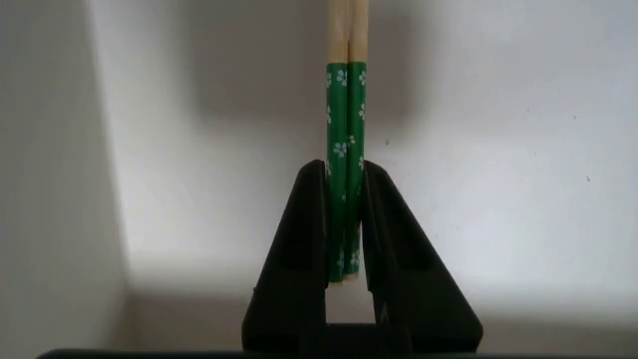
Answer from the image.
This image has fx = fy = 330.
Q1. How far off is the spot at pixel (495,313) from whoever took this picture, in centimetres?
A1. approximately 21.0 centimetres

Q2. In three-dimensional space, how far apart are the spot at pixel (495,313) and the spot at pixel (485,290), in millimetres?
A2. approximately 21 millimetres

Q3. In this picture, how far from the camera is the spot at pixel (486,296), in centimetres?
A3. approximately 20.5 centimetres

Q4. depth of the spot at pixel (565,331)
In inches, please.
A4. approximately 8.6 inches

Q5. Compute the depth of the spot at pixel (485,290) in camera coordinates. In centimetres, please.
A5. approximately 20.3 centimetres

